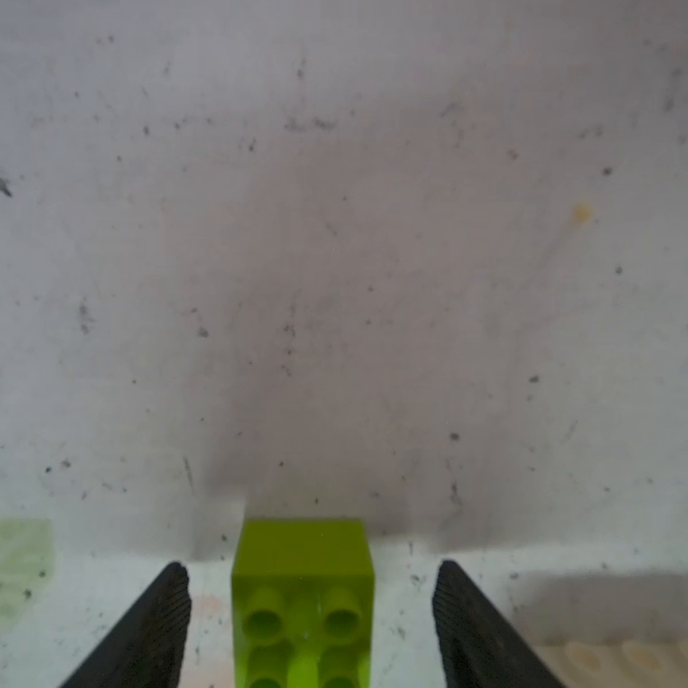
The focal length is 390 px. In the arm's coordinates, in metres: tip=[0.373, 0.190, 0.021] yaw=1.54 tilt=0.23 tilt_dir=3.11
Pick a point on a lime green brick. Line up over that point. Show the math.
Lime green brick: at (304, 574)
Where the gripper would land: (314, 579)
Offset right in the image ≈ -0.002 m
Offset up in the image ≈ 0.012 m
Image right, in the arm's axes = (cos(yaw), sin(yaw)) = (cos(1.54), sin(1.54)) = (0.031, 1.000)
Image up, in the arm's axes = (-sin(yaw), cos(yaw)) = (-1.000, 0.031)
Move = offset right × image right + offset up × image up = -0.002 × (0.031, 1.000) + 0.012 × (-1.000, 0.031) = (-0.012, -0.002) m
Goal = tip + move = (0.373, 0.190) + (-0.012, -0.002) = (0.361, 0.188) m
Length of the move = √((-0.012)² + (-0.002)²) = 0.012 m
Lined up already (within 0.02 m)? 0.012 < 0.02, so yes
